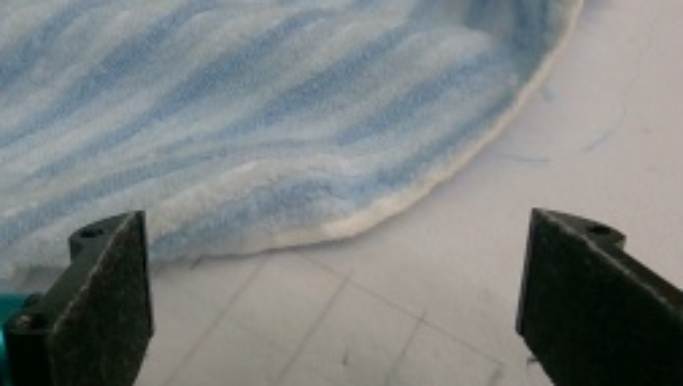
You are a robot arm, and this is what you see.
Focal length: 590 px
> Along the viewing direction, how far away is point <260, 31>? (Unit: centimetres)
17.4 cm
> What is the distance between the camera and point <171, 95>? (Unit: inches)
6.8 in
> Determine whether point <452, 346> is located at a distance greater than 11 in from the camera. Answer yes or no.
no
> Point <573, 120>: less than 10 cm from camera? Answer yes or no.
no
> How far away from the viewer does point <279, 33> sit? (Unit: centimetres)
17.4 cm
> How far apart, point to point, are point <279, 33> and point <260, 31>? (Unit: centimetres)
0.6 cm
